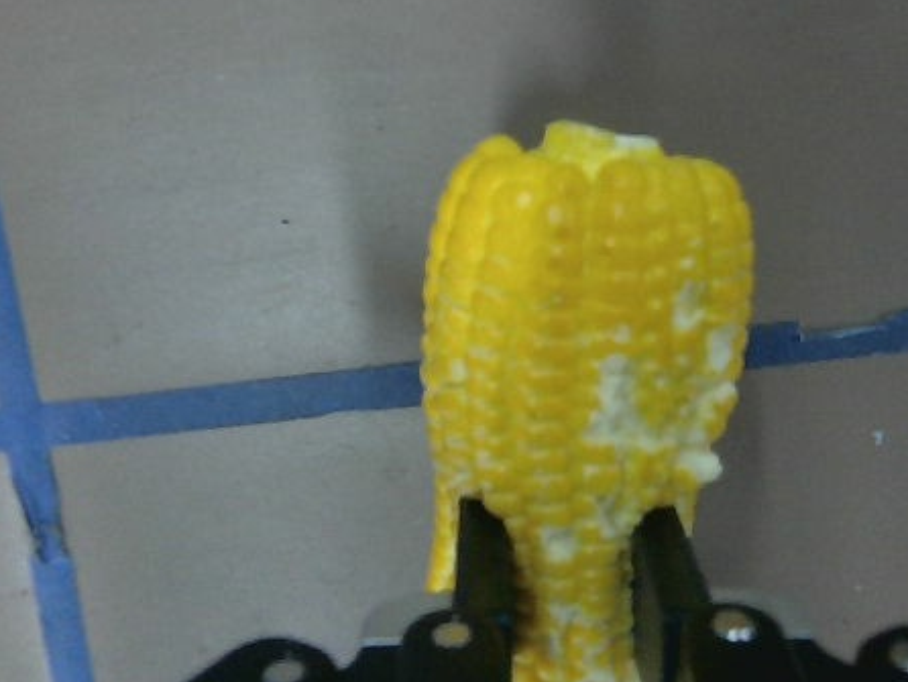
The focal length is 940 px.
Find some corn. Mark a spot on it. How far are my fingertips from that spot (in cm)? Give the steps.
Where the fingertips would meet: at (563, 554), depth ≈ 16.0 cm
Corn: at (591, 263), depth ≈ 12.8 cm
Forward = object depth - fingertip depth = 12.8 - 16.0 = -3.2 cm
Right of the fingertips ≈ 0.1 cm
Down from the fingertips ≈ -5.1 cm
Distance = √(forward² + right² + down²) = √((-3.2)² + 0.1² + (-5.1)²) = 6.0 cm
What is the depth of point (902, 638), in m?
0.112
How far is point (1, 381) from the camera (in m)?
0.211
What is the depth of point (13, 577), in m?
0.217
